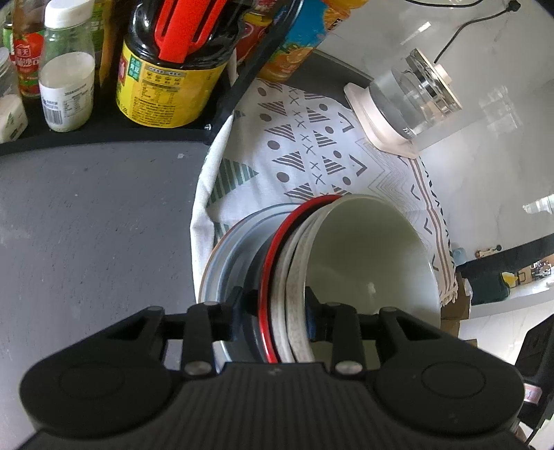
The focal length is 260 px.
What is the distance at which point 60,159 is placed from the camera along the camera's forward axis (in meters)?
0.177

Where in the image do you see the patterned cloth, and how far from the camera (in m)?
(304, 145), 0.350 m

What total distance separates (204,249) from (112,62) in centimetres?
20.0

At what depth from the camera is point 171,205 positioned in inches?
9.14

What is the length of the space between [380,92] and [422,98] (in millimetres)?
85

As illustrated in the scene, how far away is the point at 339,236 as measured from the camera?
0.202 metres

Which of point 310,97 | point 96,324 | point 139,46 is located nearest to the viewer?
point 139,46

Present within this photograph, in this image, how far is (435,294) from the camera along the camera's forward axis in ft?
0.602

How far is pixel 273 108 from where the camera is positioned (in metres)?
0.340

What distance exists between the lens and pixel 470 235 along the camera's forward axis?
0.937 metres

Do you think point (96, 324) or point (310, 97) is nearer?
point (96, 324)

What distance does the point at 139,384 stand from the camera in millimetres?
49

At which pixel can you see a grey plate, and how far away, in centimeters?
(225,263), 18.8 centimeters

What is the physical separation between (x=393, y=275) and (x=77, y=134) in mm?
320

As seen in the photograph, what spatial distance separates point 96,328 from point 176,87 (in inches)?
8.17

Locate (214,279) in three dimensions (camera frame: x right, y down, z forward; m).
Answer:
(-0.043, 0.035, 0.182)

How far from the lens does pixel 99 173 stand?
199mm

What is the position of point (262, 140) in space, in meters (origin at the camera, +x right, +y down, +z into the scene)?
(-0.014, -0.115, 0.311)

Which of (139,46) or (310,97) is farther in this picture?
(310,97)
